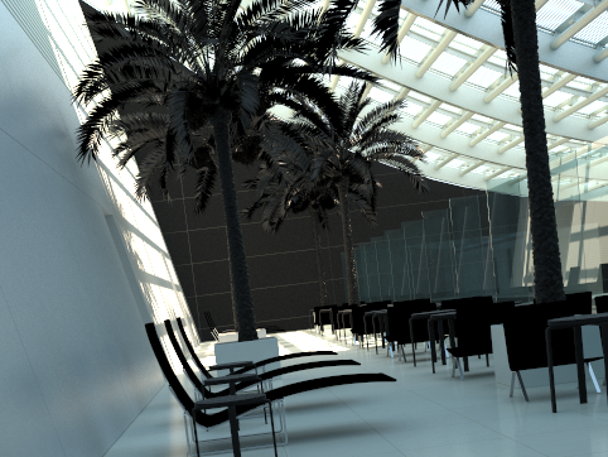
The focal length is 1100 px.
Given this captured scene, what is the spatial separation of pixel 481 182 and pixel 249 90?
89.4ft

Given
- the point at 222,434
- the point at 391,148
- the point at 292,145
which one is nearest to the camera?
the point at 222,434

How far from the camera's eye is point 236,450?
26.4ft

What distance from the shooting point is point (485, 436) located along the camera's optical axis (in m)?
8.32

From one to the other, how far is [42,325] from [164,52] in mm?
8485

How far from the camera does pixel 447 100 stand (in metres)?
30.3

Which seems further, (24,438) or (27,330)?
(27,330)

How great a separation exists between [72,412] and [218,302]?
108 feet

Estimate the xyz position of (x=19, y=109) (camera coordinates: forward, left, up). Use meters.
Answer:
(13.27, 3.32, 1.36)

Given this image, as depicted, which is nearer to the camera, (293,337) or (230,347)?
(230,347)

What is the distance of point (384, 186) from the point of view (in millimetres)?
42837

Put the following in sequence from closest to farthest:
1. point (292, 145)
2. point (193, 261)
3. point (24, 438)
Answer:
point (24, 438), point (292, 145), point (193, 261)

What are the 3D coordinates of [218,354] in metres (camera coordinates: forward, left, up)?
(16.98, 1.32, -1.93)

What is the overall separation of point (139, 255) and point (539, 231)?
14.1 m

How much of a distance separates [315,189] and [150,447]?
29.5m

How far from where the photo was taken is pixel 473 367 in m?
14.9

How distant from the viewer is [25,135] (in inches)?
509

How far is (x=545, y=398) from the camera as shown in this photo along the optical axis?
408 inches

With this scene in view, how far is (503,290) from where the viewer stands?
17322mm

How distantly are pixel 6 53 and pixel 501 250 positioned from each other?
785cm

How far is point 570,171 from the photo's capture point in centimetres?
1460

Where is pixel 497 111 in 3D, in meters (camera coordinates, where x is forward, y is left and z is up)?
(30.34, -5.09, 2.96)

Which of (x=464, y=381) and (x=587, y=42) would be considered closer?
(x=464, y=381)
